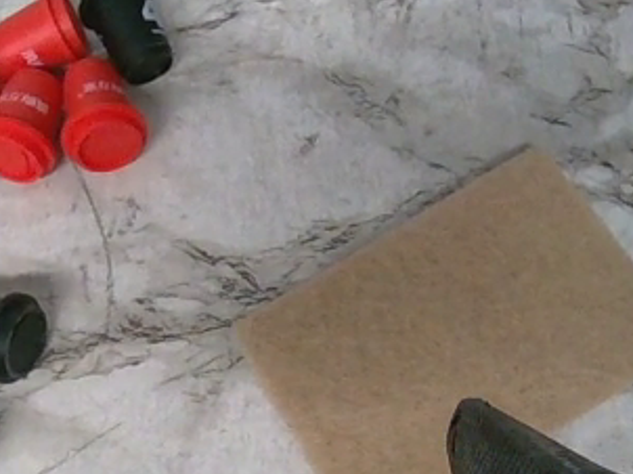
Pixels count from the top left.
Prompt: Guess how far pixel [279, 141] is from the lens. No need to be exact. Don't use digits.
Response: thirty-seven centimetres

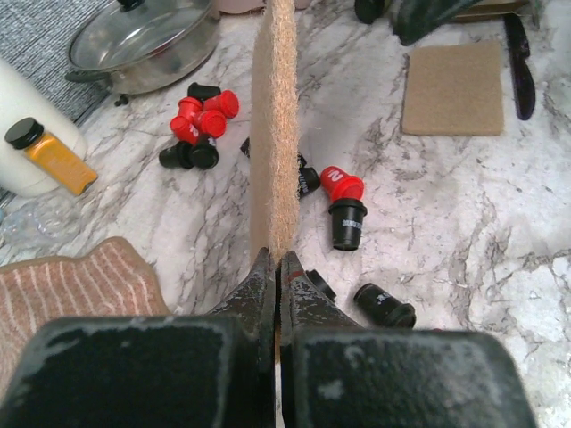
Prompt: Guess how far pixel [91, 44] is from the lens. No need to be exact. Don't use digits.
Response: sixty-one centimetres

